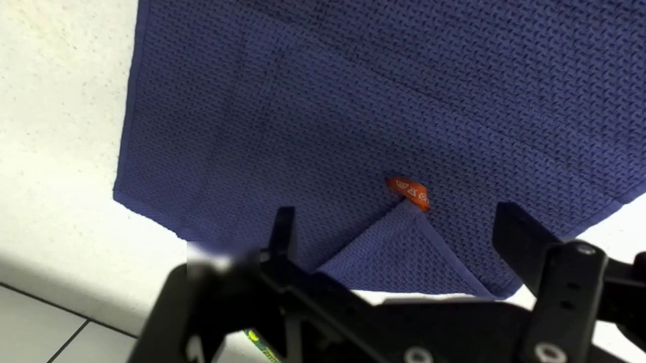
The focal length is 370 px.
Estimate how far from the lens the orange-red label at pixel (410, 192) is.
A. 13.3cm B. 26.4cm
B. 26.4cm
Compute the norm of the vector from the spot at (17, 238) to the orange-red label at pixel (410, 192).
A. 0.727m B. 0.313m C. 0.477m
C. 0.477m
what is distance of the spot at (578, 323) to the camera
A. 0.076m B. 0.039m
A. 0.076m
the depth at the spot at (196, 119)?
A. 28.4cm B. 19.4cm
A. 28.4cm
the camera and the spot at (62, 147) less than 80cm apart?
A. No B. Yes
B. Yes
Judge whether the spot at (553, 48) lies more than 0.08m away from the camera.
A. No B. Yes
B. Yes
